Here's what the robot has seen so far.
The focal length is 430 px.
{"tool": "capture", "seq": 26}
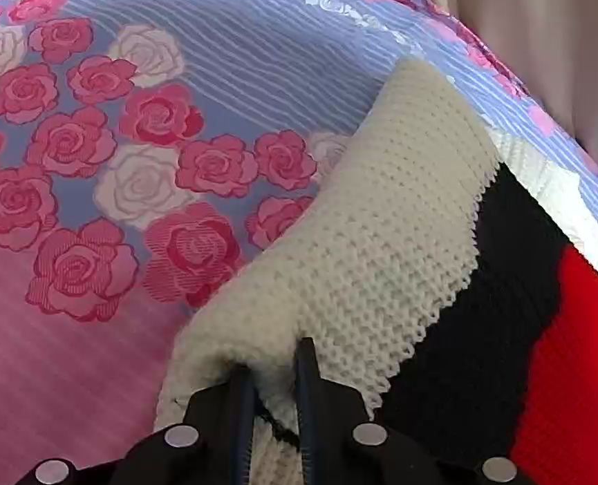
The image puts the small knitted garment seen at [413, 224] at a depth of 14.8 cm.
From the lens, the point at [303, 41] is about 21.4 cm away.
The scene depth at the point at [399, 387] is 12.8 cm.
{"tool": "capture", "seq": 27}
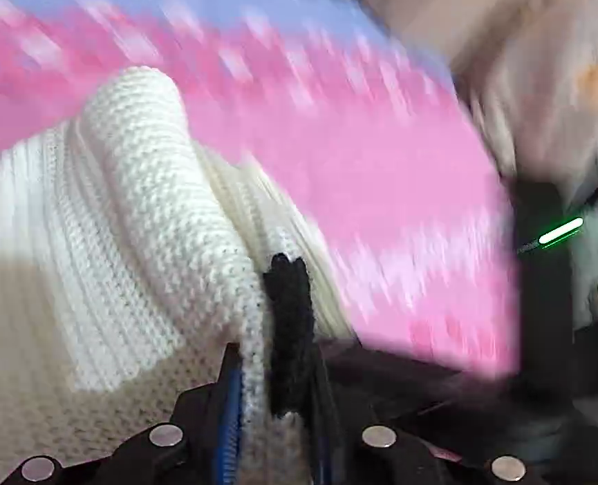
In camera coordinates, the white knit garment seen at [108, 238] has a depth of 14.5 cm.
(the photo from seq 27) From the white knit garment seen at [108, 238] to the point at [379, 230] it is 27.1 cm.
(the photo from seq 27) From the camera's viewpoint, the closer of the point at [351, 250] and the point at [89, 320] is the point at [89, 320].
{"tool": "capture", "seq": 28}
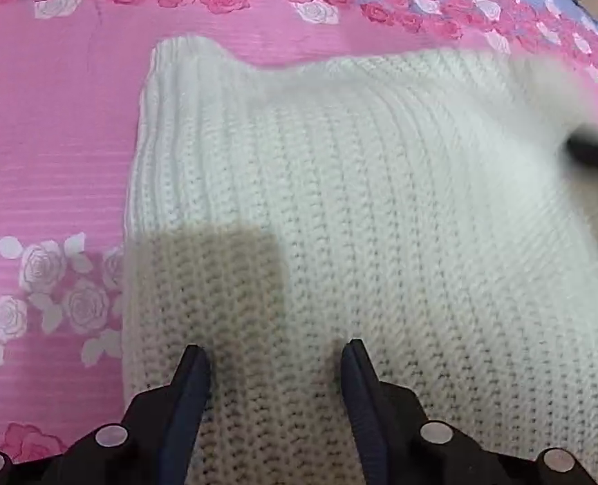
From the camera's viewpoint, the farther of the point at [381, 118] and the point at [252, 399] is the point at [381, 118].
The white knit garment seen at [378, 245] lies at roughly 14.9 cm from the camera.
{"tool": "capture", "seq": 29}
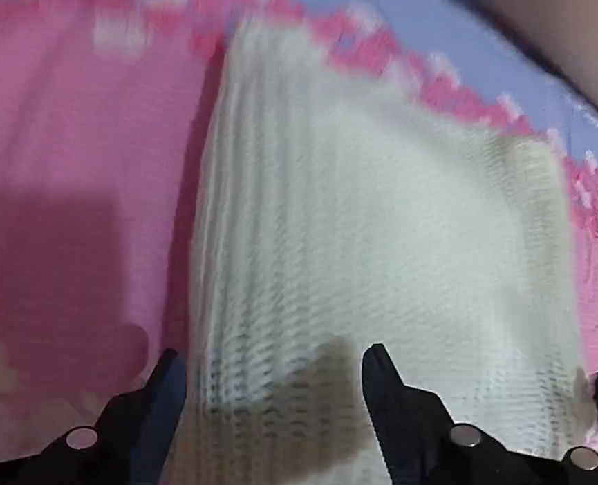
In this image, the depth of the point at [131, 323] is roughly 15.3 cm.
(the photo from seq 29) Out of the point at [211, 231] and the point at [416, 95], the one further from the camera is the point at [416, 95].
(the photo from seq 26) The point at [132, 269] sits 12.3 cm from the camera.
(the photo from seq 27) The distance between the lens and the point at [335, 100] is 43.1 cm.
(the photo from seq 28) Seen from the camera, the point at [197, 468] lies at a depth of 11.1 cm.
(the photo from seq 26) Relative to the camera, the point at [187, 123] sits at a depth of 15.6 cm.
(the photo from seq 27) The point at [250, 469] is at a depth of 10.6 cm.
